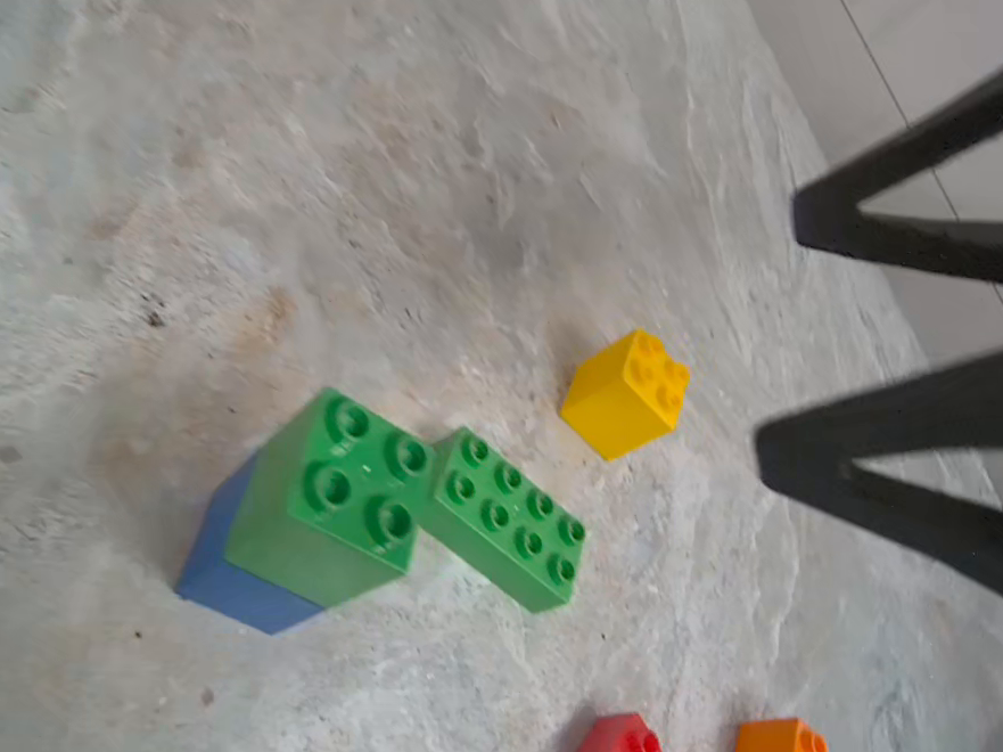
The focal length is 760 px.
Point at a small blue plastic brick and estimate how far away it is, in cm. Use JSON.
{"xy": [230, 590], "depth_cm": 19.4}
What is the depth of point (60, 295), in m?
0.22
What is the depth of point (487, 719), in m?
0.25
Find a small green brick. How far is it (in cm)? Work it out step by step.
Location: (321, 538)
Endpoints: (295, 592), (376, 417)
Apparent span = √((376 - 295)² + (592 - 417)²) = 193 px
Real span ≈ 4.4 cm
Distance = focal length · real span / apparent span = 760 · 4.4 / 193 = 17.3 cm
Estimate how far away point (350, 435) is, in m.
0.16
